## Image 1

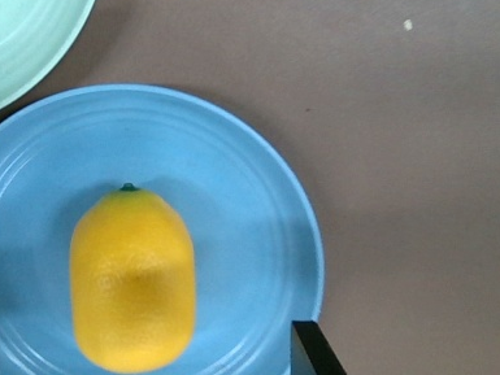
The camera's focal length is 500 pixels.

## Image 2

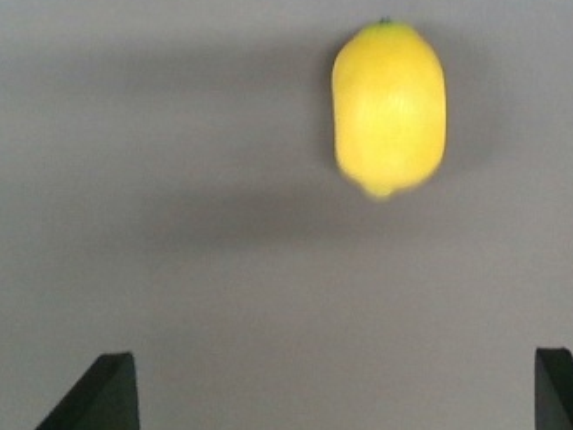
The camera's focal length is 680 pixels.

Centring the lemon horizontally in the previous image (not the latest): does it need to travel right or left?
Right.

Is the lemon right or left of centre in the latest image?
Right.

